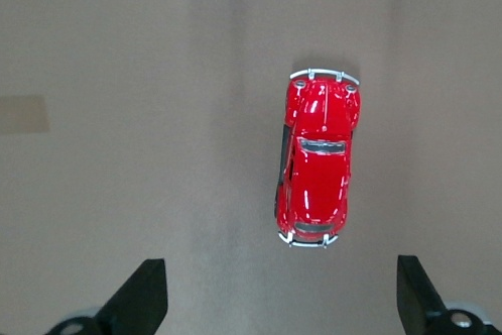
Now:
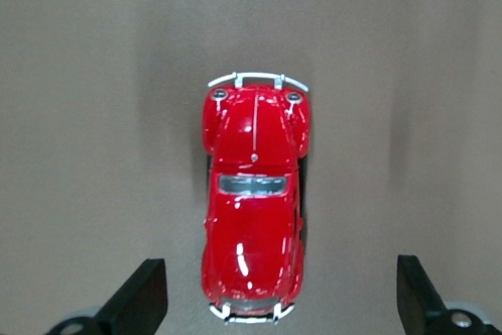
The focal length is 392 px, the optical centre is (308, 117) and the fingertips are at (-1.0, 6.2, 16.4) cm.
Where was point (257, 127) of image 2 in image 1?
[327, 108]
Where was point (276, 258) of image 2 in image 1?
[335, 199]
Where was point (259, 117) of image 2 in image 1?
[329, 101]
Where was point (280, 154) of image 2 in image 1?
[341, 127]
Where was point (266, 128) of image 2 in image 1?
[333, 109]
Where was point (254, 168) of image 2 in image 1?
[323, 135]
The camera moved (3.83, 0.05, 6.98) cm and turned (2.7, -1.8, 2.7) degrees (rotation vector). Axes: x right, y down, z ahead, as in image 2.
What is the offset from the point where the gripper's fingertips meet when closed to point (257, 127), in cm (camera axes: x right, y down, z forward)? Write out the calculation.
In image 1: (327, 108)
Lens distortion: small
With the camera's turn undone = (327, 108) rotated by (-2.7, 1.8, -2.7) degrees = (339, 125)
Shift in x = 339 - 257 = 82 px
Pixels from centre = 339 - 308 = 31 px
Depth = (focal length * move right - pixels from centre * move ahead) / shift = (392 * 3.83 - 31 * 6.98) / 82 = (1501.36 - 216.38) / 82 = 1284.98 / 82 = 15.7 cm
Right of the camera = (x - centre x) * depth / focal length = (257 - 308) * 15.7 / 392 = -2.0 cm
Down from the camera = (y - centre y) * depth / focal length = (127 - 117) * 15.7 / 392 = 0.4 cm
Offset = (right, down, depth) - fingertips = (-2.0, 0.4, 15.7) - (-1.0, 6.2, 16.4) = (-1.0, -5.8, -0.7) cm
Would closing now pinch that exact spot? no
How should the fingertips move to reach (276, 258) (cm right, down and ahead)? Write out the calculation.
In image 1: (335, 199)
Lens distortion: small
With the camera's turn undone = (335, 199) rotated by (-2.7, 1.8, -2.7) degrees = (352, 217)
Shift in x = 352 - 276 = 76 px
Pixels from centre = 352 - 308 = 44 px
Depth = (focal length * move right - pixels from centre * move ahead) / shift = (392 * 3.83 - 44 * 6.98) / 76 = (1501.36 - 307.12) / 76 = 1194.24 / 76 = 15.7 cm
Right of the camera = (x - centre x) * depth / focal length = (276 - 308) * 15.7 / 392 = -1.3 cm
Down from the camera = (y - centre y) * depth / focal length = (258 - 117) * 15.7 / 392 = 5.6 cm
Offset = (right, down, depth) - fingertips = (-1.3, 5.6, 15.7) - (-1.0, 6.2, 16.4) = (-0.3, -0.6, -0.7) cm
Would closing now pinch that exact spot? yes
